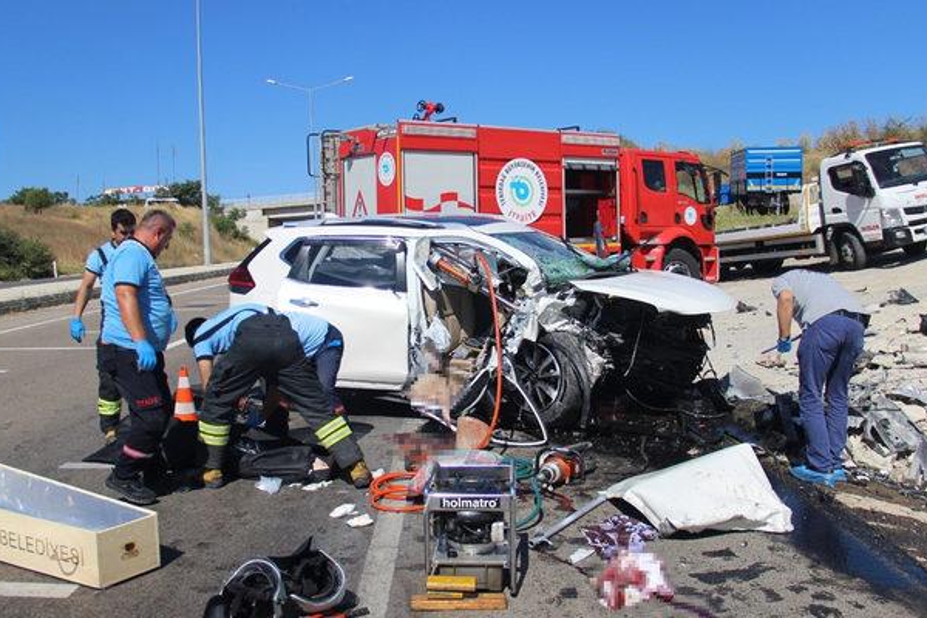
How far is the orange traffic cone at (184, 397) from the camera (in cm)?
609.4
